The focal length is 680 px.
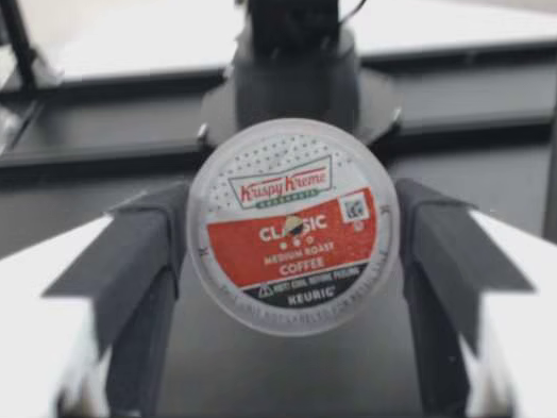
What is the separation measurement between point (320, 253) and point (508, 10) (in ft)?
2.859

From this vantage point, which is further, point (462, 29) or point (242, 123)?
point (462, 29)

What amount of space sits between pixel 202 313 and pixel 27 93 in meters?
0.467

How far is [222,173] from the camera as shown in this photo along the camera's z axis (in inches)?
4.73

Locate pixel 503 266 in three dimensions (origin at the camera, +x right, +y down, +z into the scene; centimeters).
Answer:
(2.6, 0.7, 7.8)

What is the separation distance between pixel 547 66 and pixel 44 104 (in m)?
0.591

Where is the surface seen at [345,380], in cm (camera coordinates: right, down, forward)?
(4.4, 11.2, 44.3)

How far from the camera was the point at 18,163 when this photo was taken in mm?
684

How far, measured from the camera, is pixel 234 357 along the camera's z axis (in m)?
0.467

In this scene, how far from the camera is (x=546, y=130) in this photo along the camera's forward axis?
0.661 m

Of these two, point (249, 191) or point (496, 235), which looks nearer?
point (496, 235)

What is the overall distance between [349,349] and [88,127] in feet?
1.440

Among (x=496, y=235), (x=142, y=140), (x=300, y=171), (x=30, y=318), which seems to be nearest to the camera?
(x=30, y=318)

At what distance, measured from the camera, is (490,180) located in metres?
0.609

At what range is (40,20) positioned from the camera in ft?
2.800

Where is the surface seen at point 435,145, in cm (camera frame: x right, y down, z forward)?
(15.4, -6.3, 66.3)

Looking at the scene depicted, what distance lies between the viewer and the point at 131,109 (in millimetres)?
788

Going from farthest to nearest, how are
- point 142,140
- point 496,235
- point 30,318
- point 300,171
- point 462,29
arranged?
point 462,29
point 142,140
point 300,171
point 496,235
point 30,318

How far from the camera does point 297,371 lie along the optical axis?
1.482ft

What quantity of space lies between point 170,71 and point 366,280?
74.6 cm

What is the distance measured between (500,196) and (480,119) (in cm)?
11.0

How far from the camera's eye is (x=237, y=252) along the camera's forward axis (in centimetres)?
12.2

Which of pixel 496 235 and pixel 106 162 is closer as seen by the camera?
pixel 496 235
